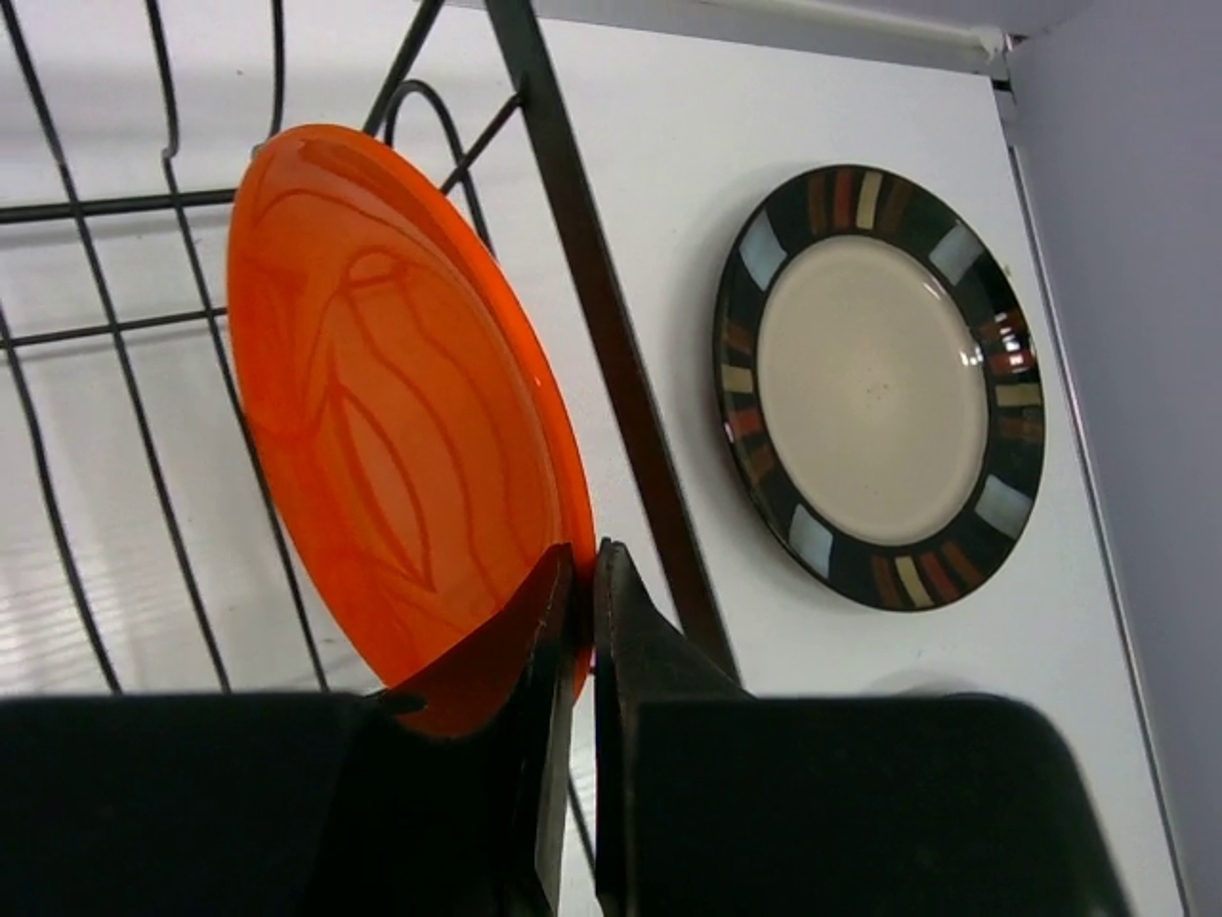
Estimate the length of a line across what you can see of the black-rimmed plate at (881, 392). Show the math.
Real size ~ 22.3 cm
Edge pixels: (831, 166), (926, 609)
Apparent size = sqrt((926 - 831)**2 + (609 - 166)**2) = 453 px
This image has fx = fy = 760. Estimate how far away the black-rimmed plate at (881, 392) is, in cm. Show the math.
Depth = focal length * real size / apparent size = 760 * 22.3 / 453 = 37.4 cm
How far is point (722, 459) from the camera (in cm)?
35.0
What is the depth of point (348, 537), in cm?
21.8
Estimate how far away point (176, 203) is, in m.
0.255
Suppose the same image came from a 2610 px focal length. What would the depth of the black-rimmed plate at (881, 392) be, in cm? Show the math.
Depth = focal length * real size / apparent size = 2610 * 22.3 / 453 = 128.5 cm
